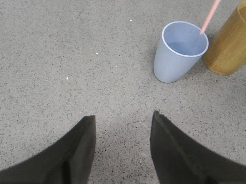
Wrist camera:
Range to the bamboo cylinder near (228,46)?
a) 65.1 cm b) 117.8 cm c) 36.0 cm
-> c) 36.0 cm
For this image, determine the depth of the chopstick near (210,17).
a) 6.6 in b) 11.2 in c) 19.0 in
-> b) 11.2 in
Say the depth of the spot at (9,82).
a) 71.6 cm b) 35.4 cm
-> b) 35.4 cm
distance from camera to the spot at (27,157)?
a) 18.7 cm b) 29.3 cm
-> b) 29.3 cm
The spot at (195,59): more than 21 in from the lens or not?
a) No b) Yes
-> a) No
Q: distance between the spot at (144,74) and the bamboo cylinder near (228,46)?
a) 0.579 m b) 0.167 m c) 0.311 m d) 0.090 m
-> b) 0.167 m
